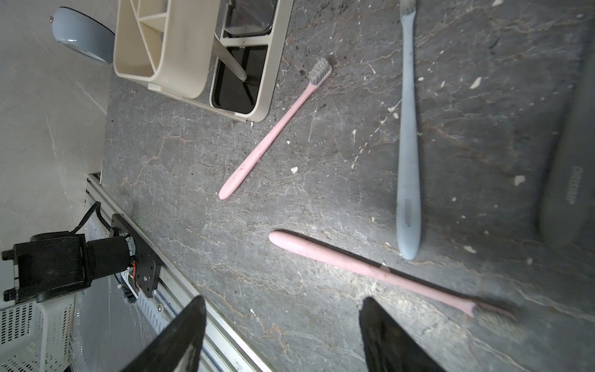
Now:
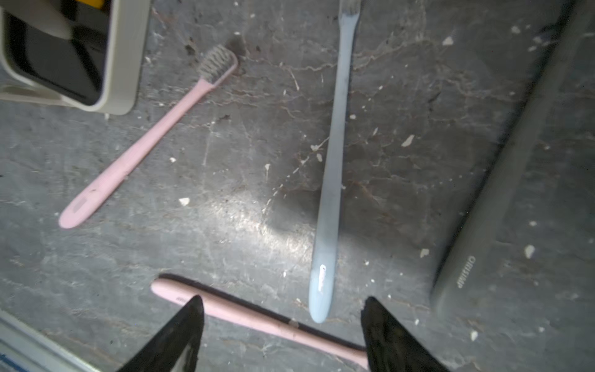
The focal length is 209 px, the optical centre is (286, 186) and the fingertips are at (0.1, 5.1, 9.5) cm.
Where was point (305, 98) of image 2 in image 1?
[380, 77]
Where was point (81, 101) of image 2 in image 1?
[243, 113]
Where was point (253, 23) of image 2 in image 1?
[341, 44]
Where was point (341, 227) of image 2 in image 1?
[422, 168]
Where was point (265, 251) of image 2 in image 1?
[355, 200]
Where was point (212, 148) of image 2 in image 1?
[314, 128]
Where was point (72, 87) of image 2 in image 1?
[238, 109]
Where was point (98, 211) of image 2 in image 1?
[239, 187]
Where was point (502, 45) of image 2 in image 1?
out of view
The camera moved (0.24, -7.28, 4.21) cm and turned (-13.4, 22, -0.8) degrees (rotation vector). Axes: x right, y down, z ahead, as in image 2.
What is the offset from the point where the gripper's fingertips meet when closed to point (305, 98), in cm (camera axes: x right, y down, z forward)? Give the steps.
In image 1: (380, 77)
Lens distortion: small, but non-square pixels can throw off triangulation
Depth by eye ≈ 11.7 cm
Right of the camera ≈ 1.0 cm
Down from the camera ≈ -4.6 cm
From the fingertips = (right, down, depth) − fingertips = (1.0, -4.6, 11.7) − (0.1, 5.1, 9.5) = (0.9, -9.7, 2.2) cm
Between the fingers? no
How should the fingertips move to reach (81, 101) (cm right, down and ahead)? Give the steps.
In image 1: (243, 113)
Lens distortion: small
Corrected for the turn = (243, 113) rotated by (13.4, -22, 0.8) degrees = (135, 28)
Disparity in y = 28 − 101 = -73 px
Pixels from centre = 28 − 186 = -158 px
Depth = (focal length × move down − pixels from centre × move ahead) ÷ disparity = (209 × (-7.28) − (-158) × 4.21) ÷ (-73) = (-1521.52 − (-665.18)) ÷ (-73) = -856.34 ÷ (-73) = 11.7 cm
Right of the camera ≈ -11.5 cm
Down from the camera ≈ -4.5 cm
From the fingertips = (right, down, depth) − fingertips = (-11.5, -4.5, 11.7) − (0.1, 5.1, 9.5) = (-11.6, -9.6, 2.2) cm
Between the fingers? no
